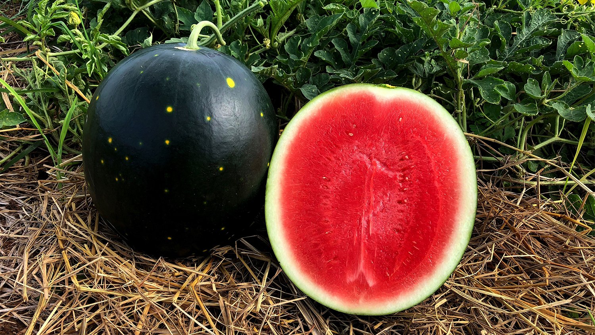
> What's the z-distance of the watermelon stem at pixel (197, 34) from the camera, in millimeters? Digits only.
634
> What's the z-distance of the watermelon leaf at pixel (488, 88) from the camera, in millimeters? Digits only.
711
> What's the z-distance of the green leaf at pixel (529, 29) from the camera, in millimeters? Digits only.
738
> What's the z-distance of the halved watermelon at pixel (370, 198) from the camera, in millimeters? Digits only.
623
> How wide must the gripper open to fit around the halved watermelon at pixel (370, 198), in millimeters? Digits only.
255
